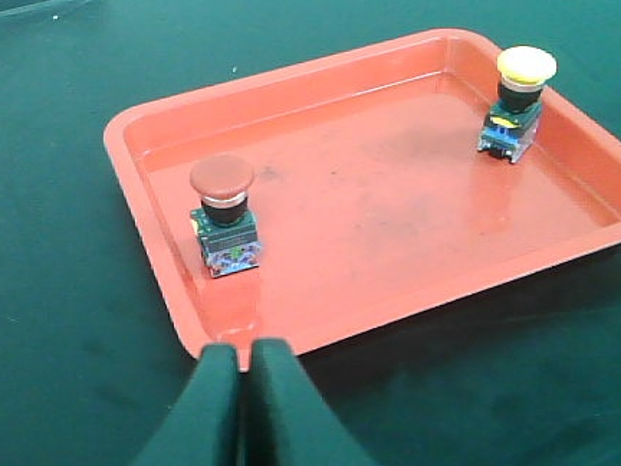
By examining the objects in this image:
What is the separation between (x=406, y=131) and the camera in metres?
0.570

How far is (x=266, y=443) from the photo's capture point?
0.302 ft

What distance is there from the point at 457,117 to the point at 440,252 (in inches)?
6.02

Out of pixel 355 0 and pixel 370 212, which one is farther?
pixel 355 0

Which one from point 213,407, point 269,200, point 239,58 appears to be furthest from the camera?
point 239,58

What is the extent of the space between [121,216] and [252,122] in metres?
0.139

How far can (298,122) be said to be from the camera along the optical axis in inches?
22.73

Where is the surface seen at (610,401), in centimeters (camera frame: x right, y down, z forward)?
(16.0, 9.1, 40.6)

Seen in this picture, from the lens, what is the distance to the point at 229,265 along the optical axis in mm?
456

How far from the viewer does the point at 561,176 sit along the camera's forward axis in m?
0.533

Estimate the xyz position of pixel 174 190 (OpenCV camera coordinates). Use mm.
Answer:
(-100, -31, 519)

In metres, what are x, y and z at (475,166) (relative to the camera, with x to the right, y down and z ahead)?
(0.121, -0.050, 0.540)

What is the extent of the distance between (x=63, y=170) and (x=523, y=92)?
1.123 ft

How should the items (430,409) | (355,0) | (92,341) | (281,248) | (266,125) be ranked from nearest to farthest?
(430,409)
(92,341)
(281,248)
(266,125)
(355,0)

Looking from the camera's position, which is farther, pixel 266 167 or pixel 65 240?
pixel 266 167

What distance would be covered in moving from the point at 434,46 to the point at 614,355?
0.304 metres

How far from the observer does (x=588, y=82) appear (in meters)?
0.621

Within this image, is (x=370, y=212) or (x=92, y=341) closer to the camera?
(x=92, y=341)

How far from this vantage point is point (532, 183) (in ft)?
1.726

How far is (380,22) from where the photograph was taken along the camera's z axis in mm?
700

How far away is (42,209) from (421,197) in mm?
275

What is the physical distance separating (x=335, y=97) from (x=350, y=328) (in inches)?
10.29

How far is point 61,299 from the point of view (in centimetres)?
44.7
